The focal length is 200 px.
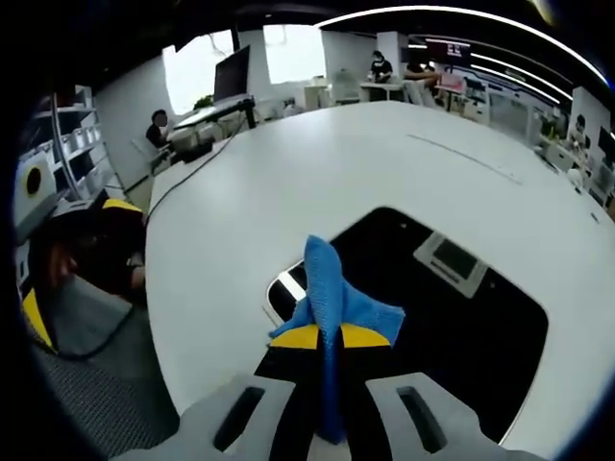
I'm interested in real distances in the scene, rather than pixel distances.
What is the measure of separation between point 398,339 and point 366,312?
0.035 m

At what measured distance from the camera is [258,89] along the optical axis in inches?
150.04

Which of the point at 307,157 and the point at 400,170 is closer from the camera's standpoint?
the point at 400,170

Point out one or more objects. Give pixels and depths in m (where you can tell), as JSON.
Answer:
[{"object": "mirror", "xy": [461, 336]}, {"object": "blue cleaning cloth", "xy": [332, 298], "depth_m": 0.117}]

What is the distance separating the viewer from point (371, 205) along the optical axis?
230 millimetres

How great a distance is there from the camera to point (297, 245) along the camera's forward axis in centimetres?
19.6

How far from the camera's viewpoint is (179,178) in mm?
394

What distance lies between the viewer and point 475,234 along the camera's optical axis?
179mm

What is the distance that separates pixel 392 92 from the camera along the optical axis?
3.062 meters

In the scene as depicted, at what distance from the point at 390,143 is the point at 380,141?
0.024m

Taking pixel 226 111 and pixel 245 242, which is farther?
pixel 226 111

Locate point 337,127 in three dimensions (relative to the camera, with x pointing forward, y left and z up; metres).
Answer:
(0.492, -0.048, 0.292)

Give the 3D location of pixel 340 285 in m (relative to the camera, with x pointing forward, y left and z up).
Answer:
(0.125, -0.013, -0.032)

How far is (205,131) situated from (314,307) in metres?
3.193

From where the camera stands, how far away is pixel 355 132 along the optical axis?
449mm

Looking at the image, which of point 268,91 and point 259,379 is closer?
point 259,379

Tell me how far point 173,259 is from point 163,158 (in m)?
2.403

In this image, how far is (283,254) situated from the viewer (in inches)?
7.45
